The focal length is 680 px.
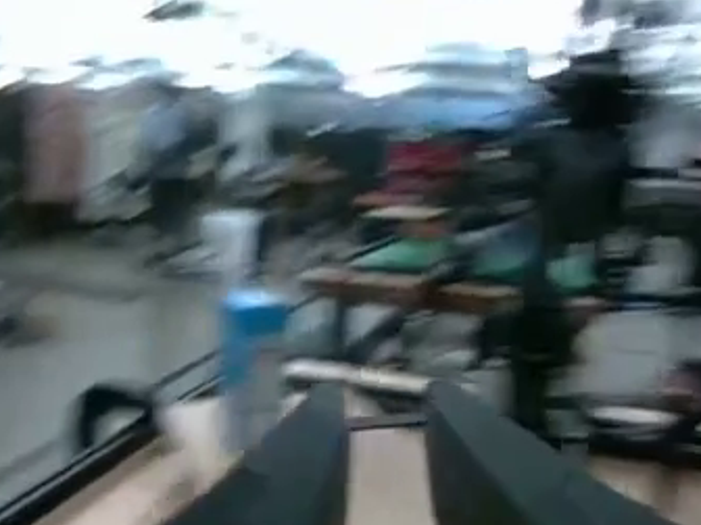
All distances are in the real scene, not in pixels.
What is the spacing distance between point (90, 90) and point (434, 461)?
5273 mm

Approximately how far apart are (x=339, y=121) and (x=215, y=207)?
1.098 meters

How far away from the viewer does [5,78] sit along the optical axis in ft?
13.795

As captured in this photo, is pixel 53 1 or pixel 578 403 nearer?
pixel 578 403

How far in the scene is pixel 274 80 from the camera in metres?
4.778

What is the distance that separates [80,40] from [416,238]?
11.236 ft

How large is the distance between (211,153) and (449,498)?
4.995m

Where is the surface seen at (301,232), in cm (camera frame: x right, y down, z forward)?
(-35.8, -21.3, 491.7)

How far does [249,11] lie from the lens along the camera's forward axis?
15.214 ft

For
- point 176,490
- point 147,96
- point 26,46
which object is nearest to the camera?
point 176,490

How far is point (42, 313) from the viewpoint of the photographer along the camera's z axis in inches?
162.08

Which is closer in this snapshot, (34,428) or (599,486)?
(599,486)

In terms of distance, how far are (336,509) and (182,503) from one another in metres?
0.526

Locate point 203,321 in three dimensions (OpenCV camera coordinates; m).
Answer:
(-0.935, 0.381, 4.258)

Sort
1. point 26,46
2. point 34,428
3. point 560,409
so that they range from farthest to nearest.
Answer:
point 26,46 → point 34,428 → point 560,409

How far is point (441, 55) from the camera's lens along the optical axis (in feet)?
15.026

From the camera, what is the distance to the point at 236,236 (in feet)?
16.619

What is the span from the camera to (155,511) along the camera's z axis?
53.8 centimetres

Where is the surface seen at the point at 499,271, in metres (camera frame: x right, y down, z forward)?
(0.396, 0.027, 1.816)

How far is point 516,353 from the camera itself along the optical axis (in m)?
0.731

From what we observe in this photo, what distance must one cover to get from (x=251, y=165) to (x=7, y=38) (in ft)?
5.777

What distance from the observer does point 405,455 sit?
57.3 cm

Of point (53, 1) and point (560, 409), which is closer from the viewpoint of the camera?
point (560, 409)
